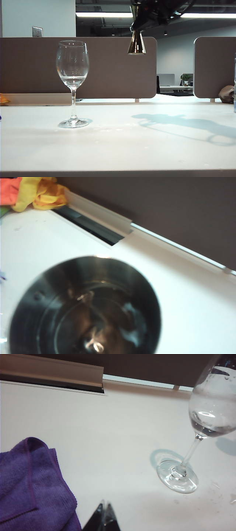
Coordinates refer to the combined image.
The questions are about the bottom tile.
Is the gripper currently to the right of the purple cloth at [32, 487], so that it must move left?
Yes.
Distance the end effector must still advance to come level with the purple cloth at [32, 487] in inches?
3.7 inches.
